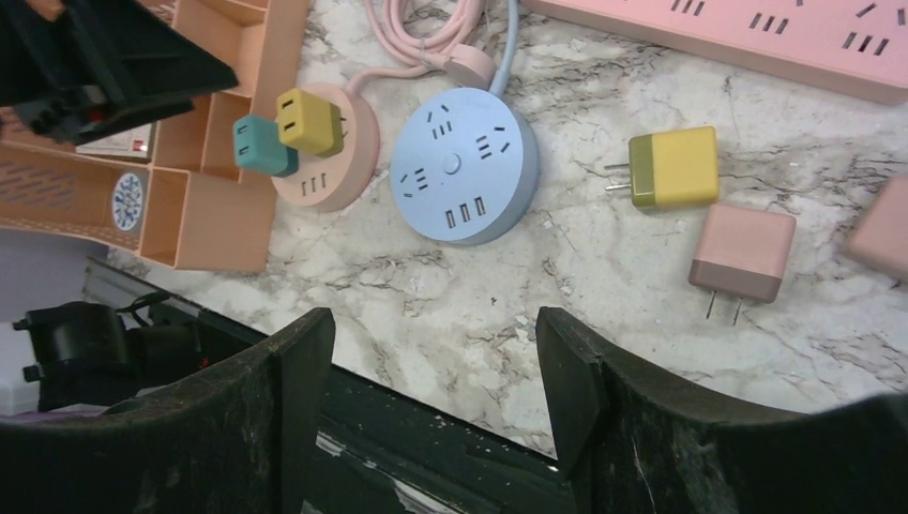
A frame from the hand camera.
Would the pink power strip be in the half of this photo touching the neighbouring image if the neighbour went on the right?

Yes

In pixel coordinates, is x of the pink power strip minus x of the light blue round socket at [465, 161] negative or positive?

Positive

